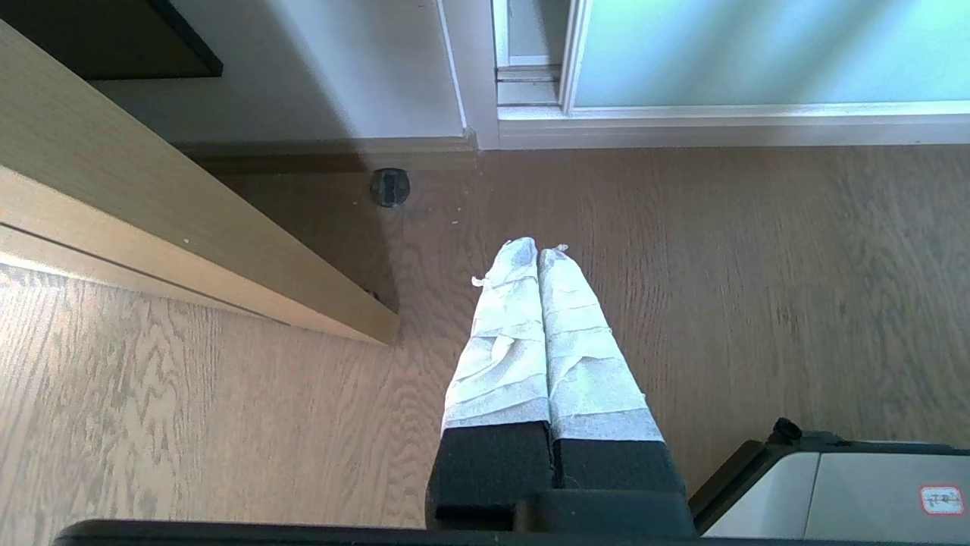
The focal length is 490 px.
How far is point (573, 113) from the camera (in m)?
0.706
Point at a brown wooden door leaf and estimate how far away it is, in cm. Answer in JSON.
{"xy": [152, 219], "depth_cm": 23.3}
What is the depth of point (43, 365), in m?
0.728
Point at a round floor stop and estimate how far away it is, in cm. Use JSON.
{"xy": [389, 186], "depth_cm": 76.1}
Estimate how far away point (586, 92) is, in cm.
65.9
